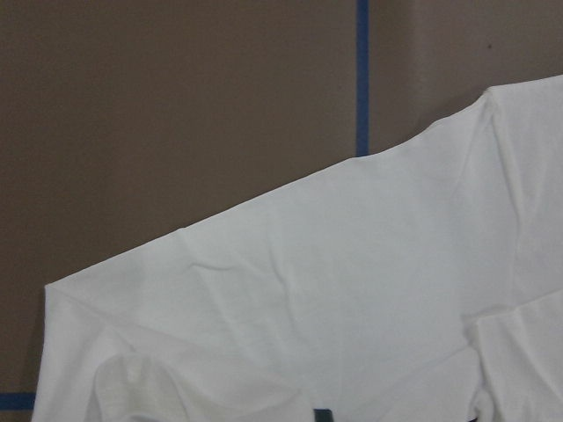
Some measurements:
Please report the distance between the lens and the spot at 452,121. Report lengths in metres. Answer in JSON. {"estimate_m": 0.336}
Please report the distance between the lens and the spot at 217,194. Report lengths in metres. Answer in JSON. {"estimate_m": 0.288}
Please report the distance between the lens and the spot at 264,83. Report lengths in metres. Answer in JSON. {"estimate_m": 0.310}
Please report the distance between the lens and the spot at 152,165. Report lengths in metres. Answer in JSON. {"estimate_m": 0.282}
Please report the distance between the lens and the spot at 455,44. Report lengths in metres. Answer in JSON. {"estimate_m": 0.354}
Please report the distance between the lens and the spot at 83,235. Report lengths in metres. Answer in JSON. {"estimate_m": 0.265}
